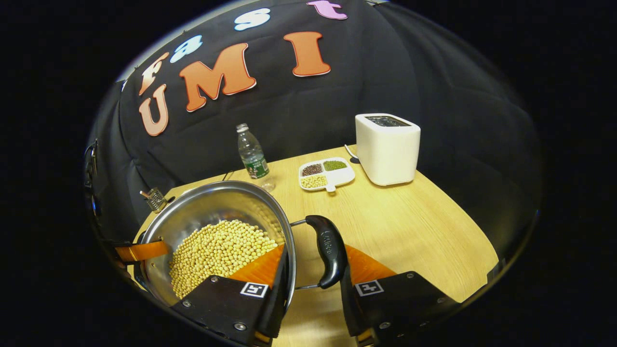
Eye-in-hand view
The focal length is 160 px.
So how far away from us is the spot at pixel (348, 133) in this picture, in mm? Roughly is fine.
624 mm
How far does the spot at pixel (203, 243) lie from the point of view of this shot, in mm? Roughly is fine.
174 mm
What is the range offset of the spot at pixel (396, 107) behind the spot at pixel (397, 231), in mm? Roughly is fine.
332 mm
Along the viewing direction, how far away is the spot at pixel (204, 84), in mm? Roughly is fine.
416 mm
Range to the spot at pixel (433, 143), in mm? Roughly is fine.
546 mm
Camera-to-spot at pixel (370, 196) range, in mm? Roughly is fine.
325 mm
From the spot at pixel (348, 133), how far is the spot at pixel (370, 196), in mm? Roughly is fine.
400 mm
